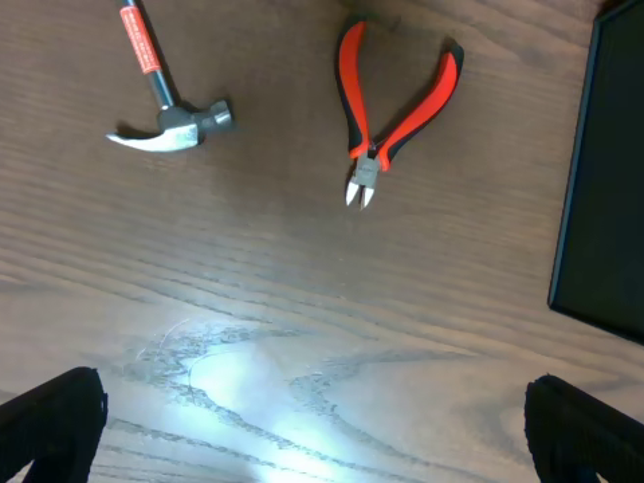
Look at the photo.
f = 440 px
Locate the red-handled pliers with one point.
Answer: (415, 118)
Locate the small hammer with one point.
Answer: (167, 121)
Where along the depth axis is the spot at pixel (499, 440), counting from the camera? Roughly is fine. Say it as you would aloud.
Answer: Twenty-eight centimetres.
